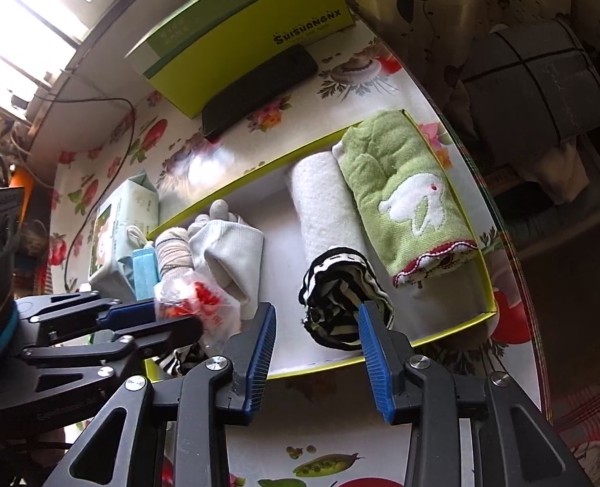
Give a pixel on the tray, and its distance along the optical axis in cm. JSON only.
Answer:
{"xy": [490, 292], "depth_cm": 12.2}

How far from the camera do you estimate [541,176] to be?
341mm

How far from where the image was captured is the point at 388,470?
5.49 inches

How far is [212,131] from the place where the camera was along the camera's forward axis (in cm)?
31.0

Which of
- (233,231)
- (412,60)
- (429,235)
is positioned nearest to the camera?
(429,235)

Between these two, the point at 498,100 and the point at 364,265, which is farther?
the point at 498,100

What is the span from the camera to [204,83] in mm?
317

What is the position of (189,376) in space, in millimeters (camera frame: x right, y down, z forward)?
(-34, 40, 73)

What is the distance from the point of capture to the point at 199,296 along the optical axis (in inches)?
6.05

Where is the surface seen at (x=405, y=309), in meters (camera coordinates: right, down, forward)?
(0.068, 0.043, 0.168)

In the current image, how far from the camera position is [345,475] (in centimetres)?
15.1

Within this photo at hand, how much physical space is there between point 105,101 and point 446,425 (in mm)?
702

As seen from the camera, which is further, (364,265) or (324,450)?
(324,450)

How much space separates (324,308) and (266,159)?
170 millimetres

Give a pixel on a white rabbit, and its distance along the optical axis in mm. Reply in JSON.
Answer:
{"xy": [406, 193], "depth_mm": 146}

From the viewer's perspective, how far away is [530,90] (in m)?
0.287

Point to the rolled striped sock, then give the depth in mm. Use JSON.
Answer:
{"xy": [343, 297], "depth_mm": 148}

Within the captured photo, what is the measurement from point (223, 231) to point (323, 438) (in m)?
0.169

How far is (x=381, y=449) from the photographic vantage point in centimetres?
14.8

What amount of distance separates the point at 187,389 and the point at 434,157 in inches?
6.78
